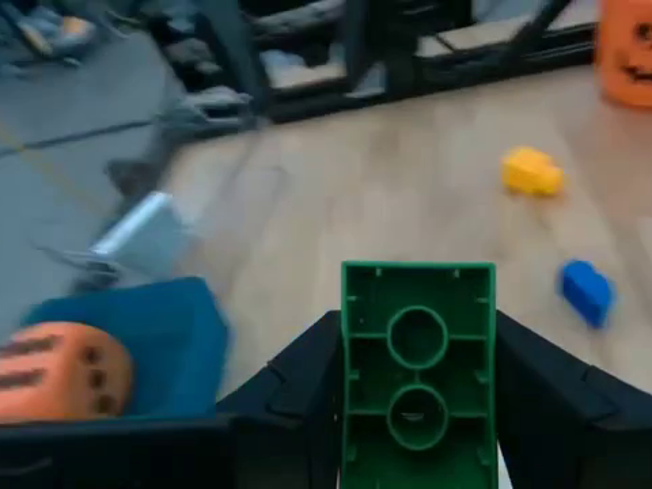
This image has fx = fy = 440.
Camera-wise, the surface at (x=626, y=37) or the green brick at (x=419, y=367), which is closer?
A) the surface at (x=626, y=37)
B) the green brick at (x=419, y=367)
B)

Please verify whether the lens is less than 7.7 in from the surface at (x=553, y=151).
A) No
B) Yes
A)

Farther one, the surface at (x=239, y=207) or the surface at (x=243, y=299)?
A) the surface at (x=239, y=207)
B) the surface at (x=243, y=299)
A)

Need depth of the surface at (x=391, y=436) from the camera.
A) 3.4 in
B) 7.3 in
A)

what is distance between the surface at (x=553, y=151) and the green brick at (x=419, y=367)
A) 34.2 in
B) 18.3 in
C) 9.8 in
B)

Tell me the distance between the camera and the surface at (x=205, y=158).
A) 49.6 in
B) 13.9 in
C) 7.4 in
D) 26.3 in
D)

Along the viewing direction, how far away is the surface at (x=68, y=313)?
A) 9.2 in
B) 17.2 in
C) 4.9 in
B)

